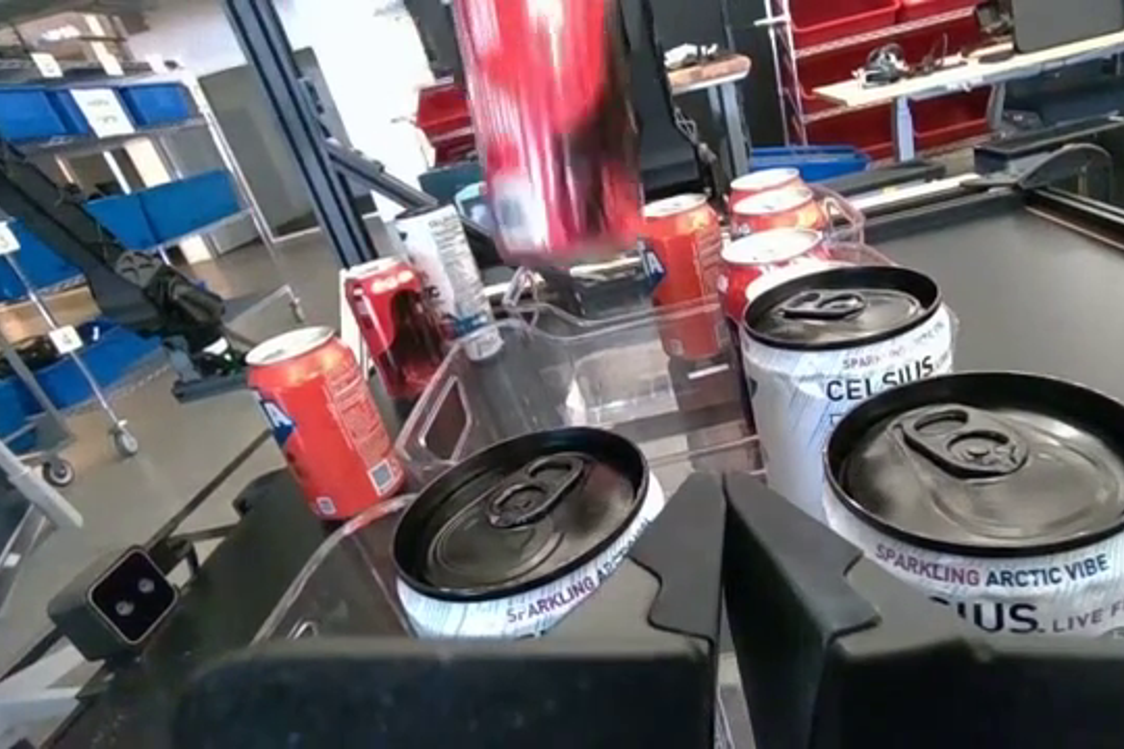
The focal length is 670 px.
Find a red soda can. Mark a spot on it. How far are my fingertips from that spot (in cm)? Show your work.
Where the fingertips would meet: at (722, 492), depth ~ 10.9 cm
Red soda can: at (396, 319), depth ~ 59.6 cm
Forward = object depth - fingertip depth = 59.6 - 10.9 = 48.7 cm
Right of the fingertips ~ -24.3 cm
Down from the fingertips ~ -7.0 cm
Distance = sqrt(forward**2 + right**2 + down**2) = sqrt(48.7**2 + (-24.3)**2 + (-7.0)**2) = 54.9 cm
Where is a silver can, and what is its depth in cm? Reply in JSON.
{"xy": [850, 329], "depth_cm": 17.4}
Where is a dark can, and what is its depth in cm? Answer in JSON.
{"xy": [998, 487], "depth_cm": 11.1}
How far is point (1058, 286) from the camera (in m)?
0.545
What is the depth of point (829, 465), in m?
0.122
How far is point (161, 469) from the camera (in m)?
2.931
